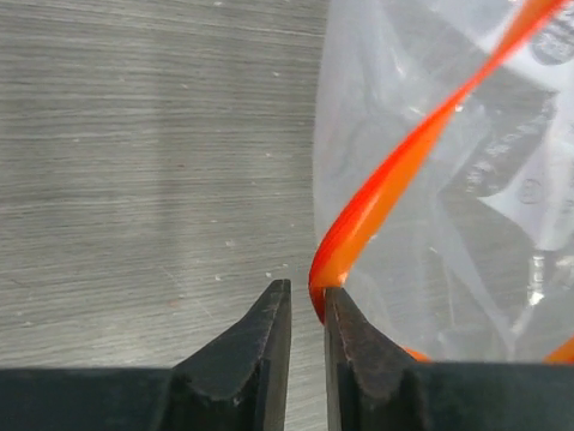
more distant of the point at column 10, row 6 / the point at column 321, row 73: The point at column 321, row 73.
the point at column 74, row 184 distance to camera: 26 centimetres.
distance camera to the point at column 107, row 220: 27 centimetres.
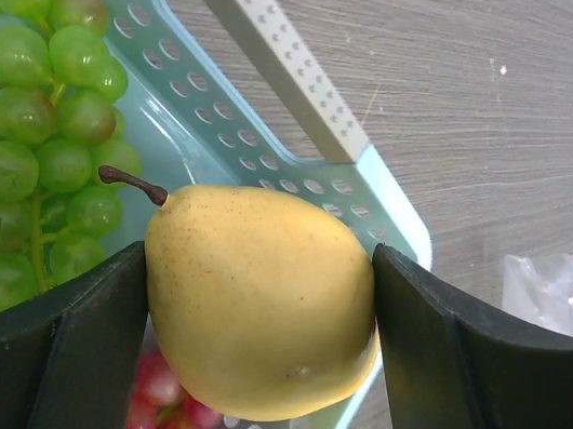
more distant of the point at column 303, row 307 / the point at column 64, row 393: The point at column 303, row 307.
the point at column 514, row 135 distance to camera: 38 centimetres.
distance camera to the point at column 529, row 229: 41 centimetres.
